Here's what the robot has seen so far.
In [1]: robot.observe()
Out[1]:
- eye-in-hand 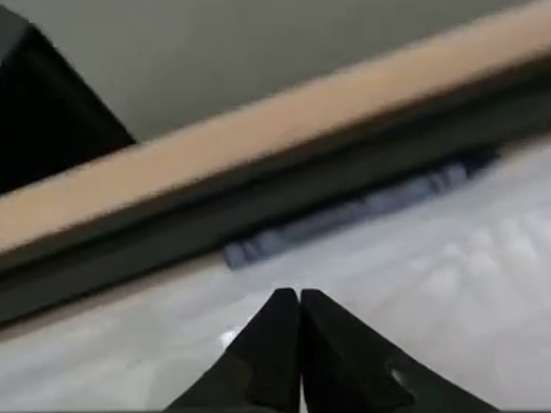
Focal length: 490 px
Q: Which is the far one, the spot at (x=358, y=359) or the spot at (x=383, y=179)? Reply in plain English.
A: Of the spot at (x=358, y=359) and the spot at (x=383, y=179), the camera is farther from the spot at (x=383, y=179).
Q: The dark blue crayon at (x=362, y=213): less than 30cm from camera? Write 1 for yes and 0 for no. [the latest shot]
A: 1
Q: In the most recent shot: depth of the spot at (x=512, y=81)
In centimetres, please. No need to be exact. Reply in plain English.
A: Seen from the camera, the spot at (x=512, y=81) lies at a depth of 17cm.
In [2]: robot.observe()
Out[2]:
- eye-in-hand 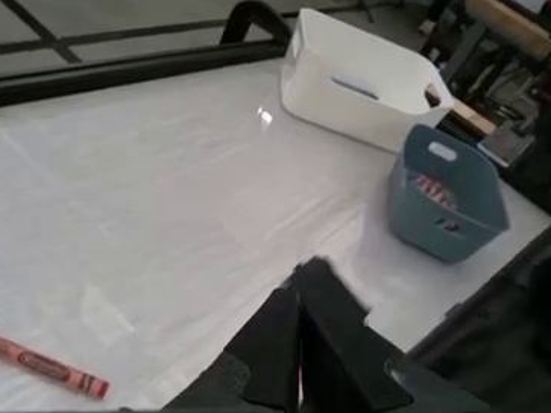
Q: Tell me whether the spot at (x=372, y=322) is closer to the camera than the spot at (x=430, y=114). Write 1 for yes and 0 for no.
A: 1
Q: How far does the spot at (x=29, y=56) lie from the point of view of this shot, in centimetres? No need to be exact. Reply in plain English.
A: The spot at (x=29, y=56) lies at roughly 176cm from the camera.
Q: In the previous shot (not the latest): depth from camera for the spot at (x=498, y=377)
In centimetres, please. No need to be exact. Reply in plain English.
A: Along the camera's viewing axis, the spot at (x=498, y=377) is 15cm out.
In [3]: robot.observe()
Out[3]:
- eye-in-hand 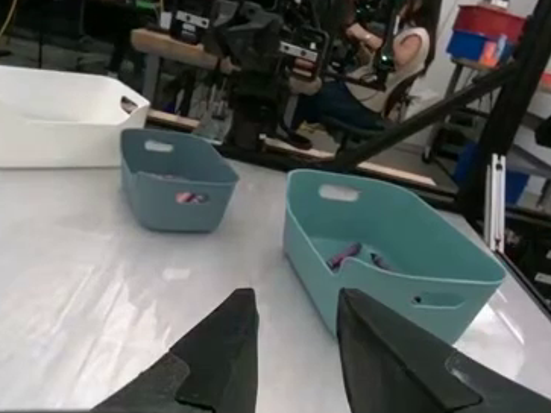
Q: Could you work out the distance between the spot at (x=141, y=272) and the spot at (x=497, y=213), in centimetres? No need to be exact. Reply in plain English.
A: The distance of the spot at (x=141, y=272) from the spot at (x=497, y=213) is about 53cm.
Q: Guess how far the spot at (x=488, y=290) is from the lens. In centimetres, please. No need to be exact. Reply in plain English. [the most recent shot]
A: The distance from the camera to the spot at (x=488, y=290) is 37cm.
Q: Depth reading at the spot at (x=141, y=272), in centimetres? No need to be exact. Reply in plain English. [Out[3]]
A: The range from the camera to the spot at (x=141, y=272) is 42cm.
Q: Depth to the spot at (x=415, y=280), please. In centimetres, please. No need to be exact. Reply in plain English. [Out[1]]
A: The distance between the lens and the spot at (x=415, y=280) is 16cm.
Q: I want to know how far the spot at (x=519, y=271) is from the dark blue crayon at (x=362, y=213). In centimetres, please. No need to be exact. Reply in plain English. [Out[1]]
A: A string stretched from the spot at (x=519, y=271) to the dark blue crayon at (x=362, y=213) would measure 5cm.
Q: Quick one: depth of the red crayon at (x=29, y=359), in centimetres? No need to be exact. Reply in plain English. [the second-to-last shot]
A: The camera sees the red crayon at (x=29, y=359) at a depth of 26cm.
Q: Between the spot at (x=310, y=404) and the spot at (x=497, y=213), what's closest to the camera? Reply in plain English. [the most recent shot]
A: Out of the spot at (x=310, y=404) and the spot at (x=497, y=213), closest to the camera is the spot at (x=310, y=404).
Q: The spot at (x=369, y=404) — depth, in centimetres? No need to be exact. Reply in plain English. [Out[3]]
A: The spot at (x=369, y=404) lies at roughly 8cm from the camera.
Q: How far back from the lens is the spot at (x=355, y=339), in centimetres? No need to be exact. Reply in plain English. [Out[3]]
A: The camera is separated from the spot at (x=355, y=339) by 9cm.
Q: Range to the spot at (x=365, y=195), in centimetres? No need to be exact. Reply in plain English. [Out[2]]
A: The camera sees the spot at (x=365, y=195) at a depth of 54cm.
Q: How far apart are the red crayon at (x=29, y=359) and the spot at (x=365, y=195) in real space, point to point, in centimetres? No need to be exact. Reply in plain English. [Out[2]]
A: The spot at (x=365, y=195) lies at a distance from the red crayon at (x=29, y=359) of about 37cm.
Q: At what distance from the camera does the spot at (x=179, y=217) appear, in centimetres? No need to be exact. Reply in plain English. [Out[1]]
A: The camera sees the spot at (x=179, y=217) at a depth of 17cm.
